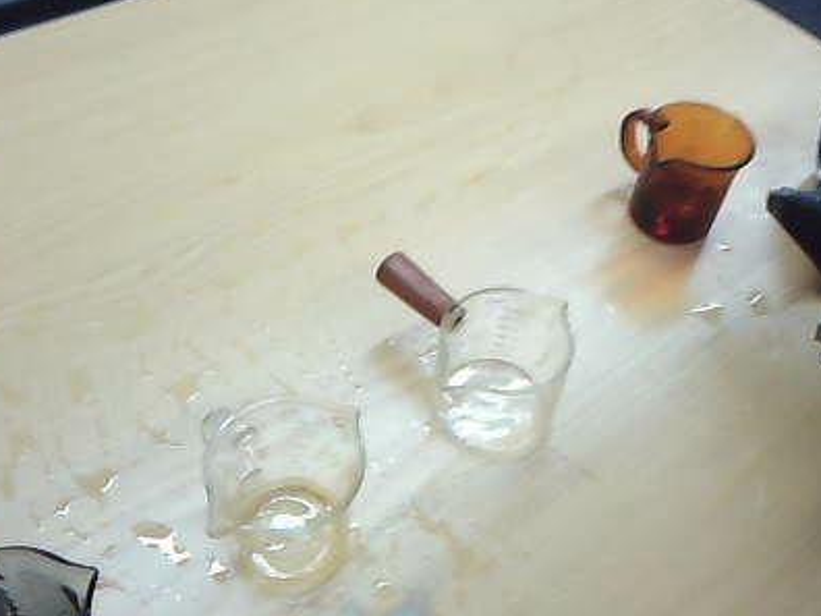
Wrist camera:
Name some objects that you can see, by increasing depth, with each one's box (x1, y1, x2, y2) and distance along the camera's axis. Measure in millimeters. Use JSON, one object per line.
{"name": "gray glass measuring cup", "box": [377, 253, 574, 458], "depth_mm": 476}
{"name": "amber glass mug", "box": [620, 102, 755, 243], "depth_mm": 541}

